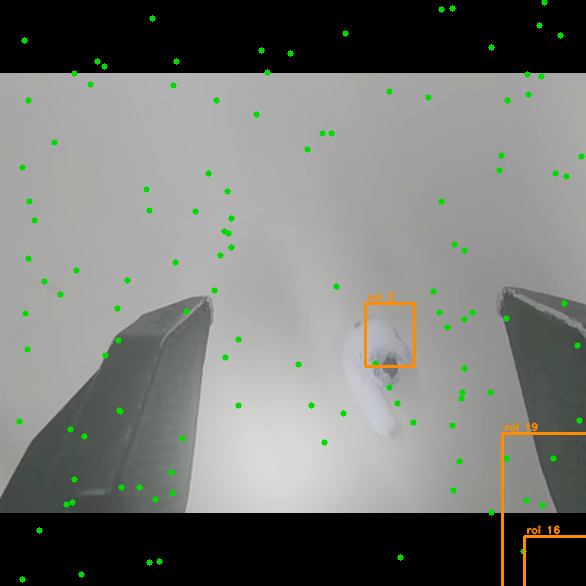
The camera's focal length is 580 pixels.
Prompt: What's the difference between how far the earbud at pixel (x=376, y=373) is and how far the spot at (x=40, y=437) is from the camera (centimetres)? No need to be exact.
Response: 9 centimeters.

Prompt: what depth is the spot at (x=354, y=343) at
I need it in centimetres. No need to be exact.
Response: 15 centimeters.

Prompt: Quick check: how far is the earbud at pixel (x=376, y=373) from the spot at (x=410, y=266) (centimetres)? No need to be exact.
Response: 3 centimeters.

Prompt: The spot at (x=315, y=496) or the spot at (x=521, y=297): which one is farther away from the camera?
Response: The spot at (x=315, y=496).

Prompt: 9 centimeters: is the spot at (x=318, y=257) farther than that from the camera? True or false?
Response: True.

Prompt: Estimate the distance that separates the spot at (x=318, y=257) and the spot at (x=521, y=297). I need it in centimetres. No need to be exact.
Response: 7 centimeters.

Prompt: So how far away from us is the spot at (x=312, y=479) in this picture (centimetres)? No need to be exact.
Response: 16 centimeters.

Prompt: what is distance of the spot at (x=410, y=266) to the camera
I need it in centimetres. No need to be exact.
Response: 15 centimeters.

